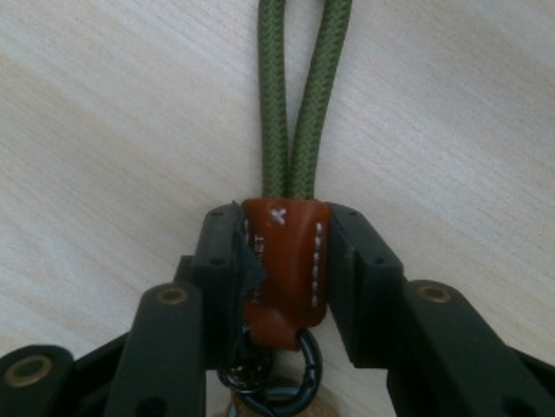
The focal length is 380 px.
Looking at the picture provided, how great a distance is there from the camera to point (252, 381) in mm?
93

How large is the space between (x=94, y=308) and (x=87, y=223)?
0.089 ft

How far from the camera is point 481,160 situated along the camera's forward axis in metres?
0.117

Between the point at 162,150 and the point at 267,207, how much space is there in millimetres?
42

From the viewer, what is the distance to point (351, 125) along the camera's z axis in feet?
0.370

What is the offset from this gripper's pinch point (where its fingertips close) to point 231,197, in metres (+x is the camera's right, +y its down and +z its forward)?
(-0.013, -0.010, 0.000)

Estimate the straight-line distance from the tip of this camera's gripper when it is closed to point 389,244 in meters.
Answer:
0.035

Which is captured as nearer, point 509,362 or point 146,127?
point 509,362

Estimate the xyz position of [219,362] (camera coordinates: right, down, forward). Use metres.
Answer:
(-0.012, 0.031, 0.076)

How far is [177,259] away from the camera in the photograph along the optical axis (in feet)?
0.375

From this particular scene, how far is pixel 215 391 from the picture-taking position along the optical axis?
0.101 m

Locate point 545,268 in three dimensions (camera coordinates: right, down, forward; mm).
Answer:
(82, 18, 122)

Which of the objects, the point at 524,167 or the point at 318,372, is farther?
the point at 524,167

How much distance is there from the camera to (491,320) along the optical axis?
0.405 feet

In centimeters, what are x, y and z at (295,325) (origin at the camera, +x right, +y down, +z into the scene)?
(0.4, 2.8, 8.9)

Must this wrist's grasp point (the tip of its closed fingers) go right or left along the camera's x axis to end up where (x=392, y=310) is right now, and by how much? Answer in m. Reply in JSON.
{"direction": "right", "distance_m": 0.023}

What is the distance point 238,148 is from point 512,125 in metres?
0.081

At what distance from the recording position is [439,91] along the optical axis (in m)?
0.113

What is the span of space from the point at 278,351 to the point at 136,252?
5.2 cm

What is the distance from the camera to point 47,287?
11.3 cm

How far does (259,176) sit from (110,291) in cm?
5.9

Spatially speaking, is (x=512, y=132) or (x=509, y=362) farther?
(x=512, y=132)

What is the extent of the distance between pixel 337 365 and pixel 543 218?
3.01 inches

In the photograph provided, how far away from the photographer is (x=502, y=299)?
0.123m

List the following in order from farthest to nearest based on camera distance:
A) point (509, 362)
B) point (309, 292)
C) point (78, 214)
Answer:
point (78, 214) > point (309, 292) > point (509, 362)

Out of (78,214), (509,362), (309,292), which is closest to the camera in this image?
(509,362)

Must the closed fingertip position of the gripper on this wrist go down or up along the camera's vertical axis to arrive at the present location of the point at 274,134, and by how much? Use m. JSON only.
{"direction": "up", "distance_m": 0.027}
